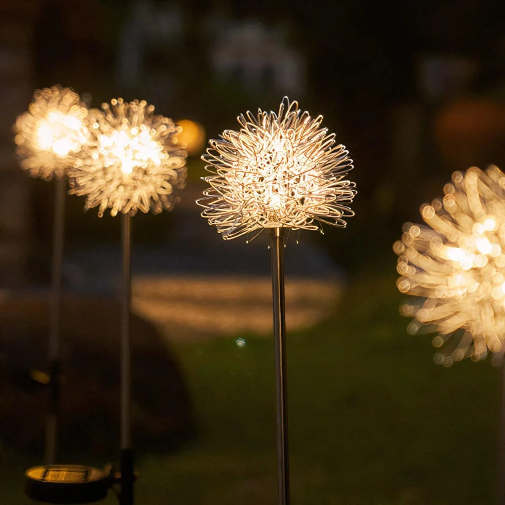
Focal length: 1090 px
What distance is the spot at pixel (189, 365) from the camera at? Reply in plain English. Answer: In camera coordinates, the spot at pixel (189, 365) has a depth of 1.6 m.
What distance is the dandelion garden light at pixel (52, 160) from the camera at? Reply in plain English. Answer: In camera coordinates, the dandelion garden light at pixel (52, 160) has a depth of 1.3 m.
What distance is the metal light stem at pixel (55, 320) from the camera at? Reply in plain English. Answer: In camera coordinates, the metal light stem at pixel (55, 320) has a depth of 1.4 m.
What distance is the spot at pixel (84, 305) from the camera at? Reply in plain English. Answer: In camera coordinates, the spot at pixel (84, 305) has a depth of 1.6 m.
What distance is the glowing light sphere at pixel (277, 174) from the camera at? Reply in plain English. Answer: In camera coordinates, the glowing light sphere at pixel (277, 174) has a depth of 1.0 m.
